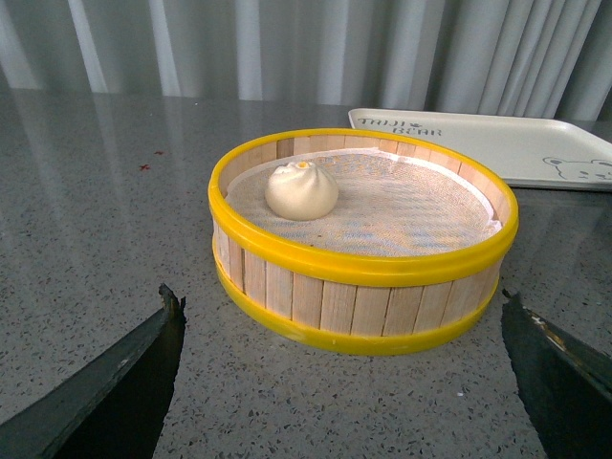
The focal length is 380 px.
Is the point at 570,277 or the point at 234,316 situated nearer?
the point at 234,316

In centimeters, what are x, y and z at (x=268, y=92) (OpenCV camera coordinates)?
(-7.1, -27.2, 72.5)

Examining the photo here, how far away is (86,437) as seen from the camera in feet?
0.203

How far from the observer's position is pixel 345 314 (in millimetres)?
208

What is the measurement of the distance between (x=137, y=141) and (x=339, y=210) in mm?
340

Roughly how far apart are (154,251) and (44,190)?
6.78 inches

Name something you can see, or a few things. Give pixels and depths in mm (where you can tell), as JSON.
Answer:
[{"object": "small white bun", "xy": [301, 189], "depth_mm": 287}, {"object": "yellow-rimmed wooden steamer basket", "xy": [363, 277], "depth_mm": 193}, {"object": "cream tray", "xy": [497, 143]}]

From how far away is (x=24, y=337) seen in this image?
224 mm

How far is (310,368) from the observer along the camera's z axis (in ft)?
0.706

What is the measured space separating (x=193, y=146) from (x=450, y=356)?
40.9 cm

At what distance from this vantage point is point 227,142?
526mm

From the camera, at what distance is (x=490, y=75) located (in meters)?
0.690

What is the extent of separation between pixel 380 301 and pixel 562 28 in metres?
0.707

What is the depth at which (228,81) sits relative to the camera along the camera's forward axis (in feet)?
2.405

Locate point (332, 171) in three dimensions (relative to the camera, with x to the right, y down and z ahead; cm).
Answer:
(2.6, -6.2, 37.4)

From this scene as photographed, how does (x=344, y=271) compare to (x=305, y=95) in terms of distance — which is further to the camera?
(x=305, y=95)

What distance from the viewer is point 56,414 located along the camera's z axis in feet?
0.202

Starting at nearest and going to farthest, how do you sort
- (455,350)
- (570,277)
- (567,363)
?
(567,363) → (455,350) → (570,277)
